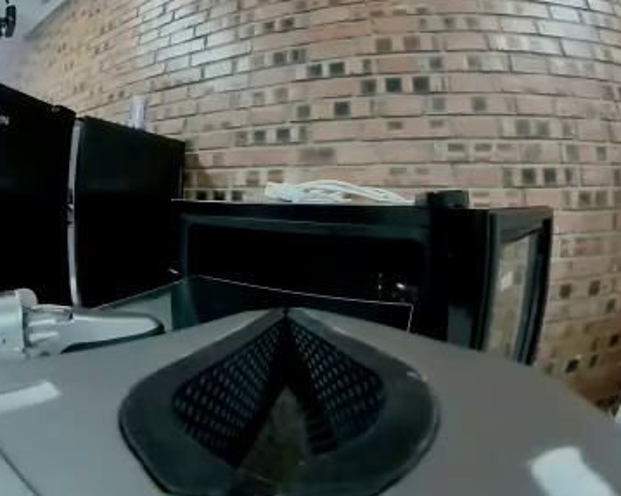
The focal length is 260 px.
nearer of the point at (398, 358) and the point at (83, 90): The point at (398, 358).
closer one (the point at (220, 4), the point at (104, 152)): The point at (104, 152).
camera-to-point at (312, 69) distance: 0.616 meters.
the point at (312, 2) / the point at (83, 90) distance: 1.218 meters.
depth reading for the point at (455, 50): 0.518 meters.
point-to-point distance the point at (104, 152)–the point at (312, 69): 0.593 meters.
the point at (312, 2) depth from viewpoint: 0.568 meters.
